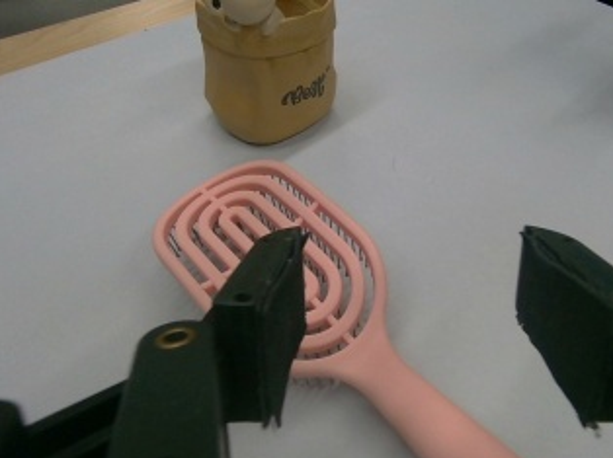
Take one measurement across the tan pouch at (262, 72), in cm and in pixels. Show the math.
Physical size: about 7.8 cm
Edge pixels: (205, 72), (334, 72)
Apparent size = 334 - 205 = 129 px
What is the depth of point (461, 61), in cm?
35.6
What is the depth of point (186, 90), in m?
0.30
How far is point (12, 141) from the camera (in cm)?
26.1
